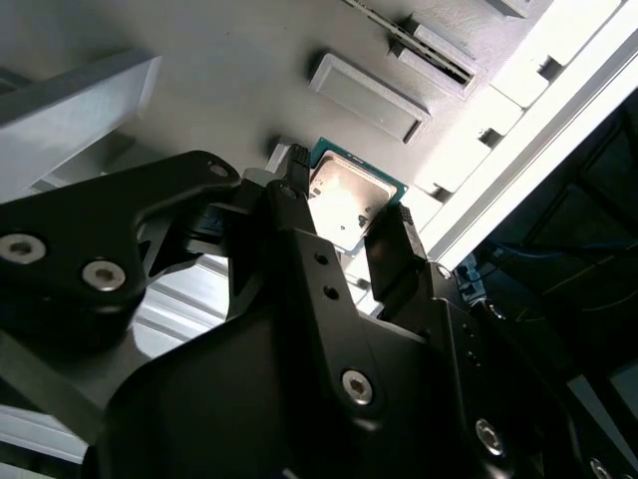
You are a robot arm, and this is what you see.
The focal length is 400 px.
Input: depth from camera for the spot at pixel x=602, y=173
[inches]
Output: The spot at pixel x=602, y=173 sits about 42.1 in away.
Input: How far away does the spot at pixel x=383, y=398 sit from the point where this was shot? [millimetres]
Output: Depth: 65 mm.
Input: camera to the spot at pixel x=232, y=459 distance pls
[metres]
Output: About 0.054 m from the camera.
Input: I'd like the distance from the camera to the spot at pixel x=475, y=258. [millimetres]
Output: The depth is 1250 mm.
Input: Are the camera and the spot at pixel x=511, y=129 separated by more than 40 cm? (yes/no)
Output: No
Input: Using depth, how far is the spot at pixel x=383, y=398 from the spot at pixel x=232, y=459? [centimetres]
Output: Close to 2.6 cm.
